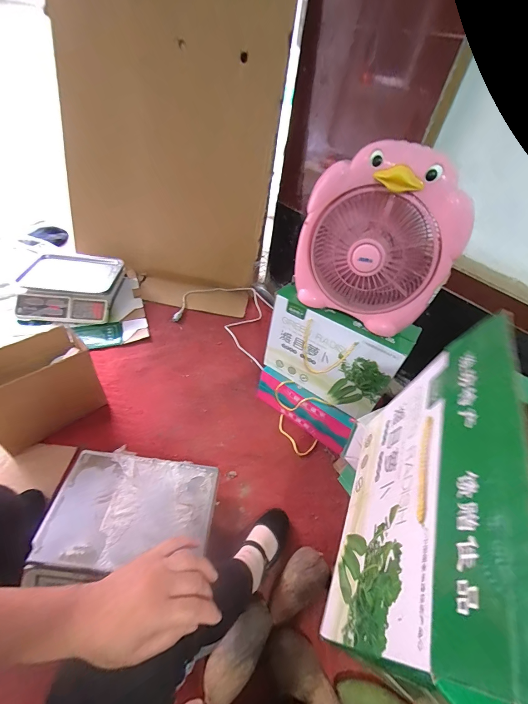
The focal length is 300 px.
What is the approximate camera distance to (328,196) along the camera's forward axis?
0.64 m

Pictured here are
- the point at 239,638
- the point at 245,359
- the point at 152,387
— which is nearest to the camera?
the point at 239,638

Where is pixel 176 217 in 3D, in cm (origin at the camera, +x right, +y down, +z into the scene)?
(-37.5, -58.0, 130.5)

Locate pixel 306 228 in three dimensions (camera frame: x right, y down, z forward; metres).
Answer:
(0.097, -0.282, 0.691)

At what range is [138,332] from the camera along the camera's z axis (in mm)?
1205

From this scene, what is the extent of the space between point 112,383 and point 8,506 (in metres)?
0.65

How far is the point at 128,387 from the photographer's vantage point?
1.02m

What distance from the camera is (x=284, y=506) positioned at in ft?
2.66

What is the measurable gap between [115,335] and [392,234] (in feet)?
3.44

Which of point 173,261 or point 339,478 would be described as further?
point 173,261

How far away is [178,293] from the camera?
1.40 m

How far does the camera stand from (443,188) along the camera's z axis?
560 mm

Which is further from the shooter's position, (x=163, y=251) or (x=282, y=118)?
(x=163, y=251)

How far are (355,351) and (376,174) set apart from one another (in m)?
0.38

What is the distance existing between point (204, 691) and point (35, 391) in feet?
2.31

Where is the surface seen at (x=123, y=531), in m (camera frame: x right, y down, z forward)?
(-0.294, 0.376, 0.635)

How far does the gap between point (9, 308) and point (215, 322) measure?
0.83 meters

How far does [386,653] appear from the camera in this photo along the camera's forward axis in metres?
0.27

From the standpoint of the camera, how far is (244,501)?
2.678 ft

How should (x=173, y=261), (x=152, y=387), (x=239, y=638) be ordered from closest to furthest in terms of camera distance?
1. (x=239, y=638)
2. (x=152, y=387)
3. (x=173, y=261)

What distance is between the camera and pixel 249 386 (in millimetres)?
1082

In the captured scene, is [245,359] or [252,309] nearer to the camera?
[245,359]

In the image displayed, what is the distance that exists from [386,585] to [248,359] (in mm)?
922
